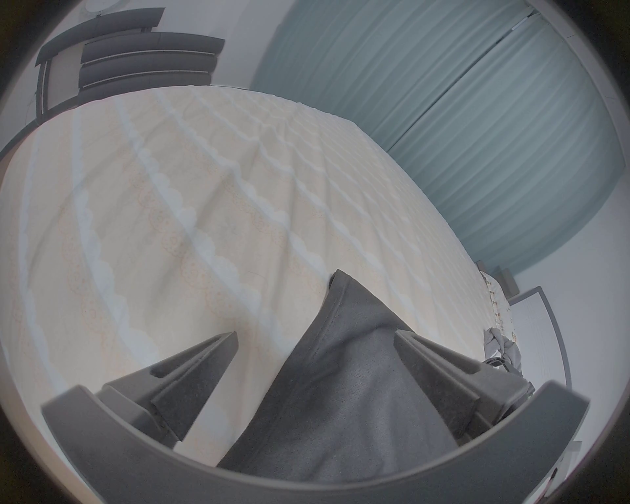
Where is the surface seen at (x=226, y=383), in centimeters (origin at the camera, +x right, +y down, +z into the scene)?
(-5.5, 8.2, 8.3)

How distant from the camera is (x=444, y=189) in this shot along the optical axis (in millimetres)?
1088

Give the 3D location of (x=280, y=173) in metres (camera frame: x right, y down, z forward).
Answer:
(-0.045, -0.107, 0.216)

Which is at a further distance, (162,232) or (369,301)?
(369,301)

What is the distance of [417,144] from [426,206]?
0.71 m

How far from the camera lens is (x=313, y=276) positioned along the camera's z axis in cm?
16.2

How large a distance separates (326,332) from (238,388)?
7.7 centimetres

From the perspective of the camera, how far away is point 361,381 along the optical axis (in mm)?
121

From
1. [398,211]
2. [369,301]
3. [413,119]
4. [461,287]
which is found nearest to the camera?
[369,301]

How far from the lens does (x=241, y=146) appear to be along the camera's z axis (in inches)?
8.05

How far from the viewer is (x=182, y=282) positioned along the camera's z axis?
98 millimetres

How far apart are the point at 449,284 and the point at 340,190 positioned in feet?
1.25

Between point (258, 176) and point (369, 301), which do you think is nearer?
point (369, 301)

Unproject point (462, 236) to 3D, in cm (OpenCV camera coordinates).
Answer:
(128.9, -13.5, 118.3)

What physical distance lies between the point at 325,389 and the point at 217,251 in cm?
13.3

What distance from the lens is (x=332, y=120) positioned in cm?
62.8

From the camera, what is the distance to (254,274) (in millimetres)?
131

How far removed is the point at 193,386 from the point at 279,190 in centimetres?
19.6

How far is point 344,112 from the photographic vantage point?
3.783ft

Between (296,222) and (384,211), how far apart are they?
0.776 feet

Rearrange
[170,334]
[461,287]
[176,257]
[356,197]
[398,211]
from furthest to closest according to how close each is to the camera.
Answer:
[461,287] → [398,211] → [356,197] → [176,257] → [170,334]

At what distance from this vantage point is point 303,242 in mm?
176

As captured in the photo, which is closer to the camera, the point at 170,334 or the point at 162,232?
the point at 170,334
